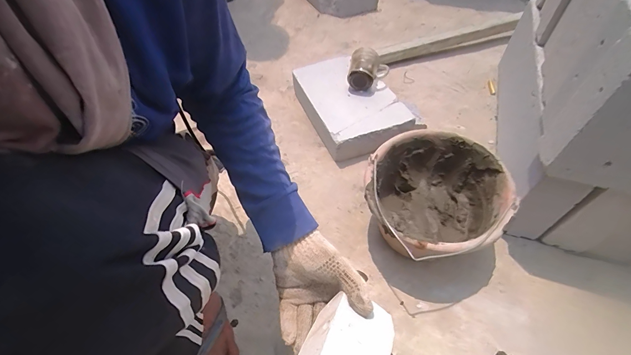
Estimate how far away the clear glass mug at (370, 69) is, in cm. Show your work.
Opposite edges: (347, 82), (379, 56)
Actual span ≈ 10.6 cm
Span in pixels = √((379 − 347)² + (82 − 56)²) = 41 px
Focal length ≈ 320 px
Depth = focal length × actual span / span in pixels = 320 × 10.6 / 41 = 82.7 cm
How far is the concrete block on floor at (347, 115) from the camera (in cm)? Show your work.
Opposite edges: (322, 61), (373, 151)
Actual span ≈ 27.6 cm
Span in pixels = √((373 − 322)² + (151 − 61)²) = 103 px
Depth = focal length × actual span / span in pixels = 320 × 27.6 / 103 = 85.7 cm
